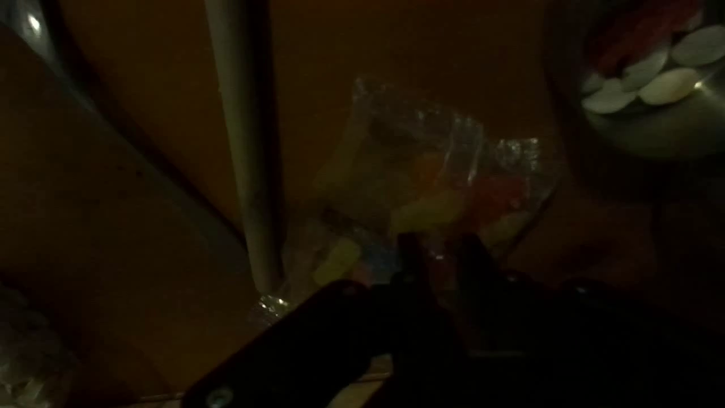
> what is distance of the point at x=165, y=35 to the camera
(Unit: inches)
Approximately 5.5 in.
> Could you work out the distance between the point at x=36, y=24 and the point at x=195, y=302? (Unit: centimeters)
I get 13.8 cm.
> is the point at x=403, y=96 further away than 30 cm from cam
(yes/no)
no
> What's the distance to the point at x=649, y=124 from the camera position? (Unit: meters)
Depth: 0.132 m.
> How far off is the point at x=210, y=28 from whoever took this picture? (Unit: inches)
It's about 5.3 in away.
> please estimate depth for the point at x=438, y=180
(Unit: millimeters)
164 mm.
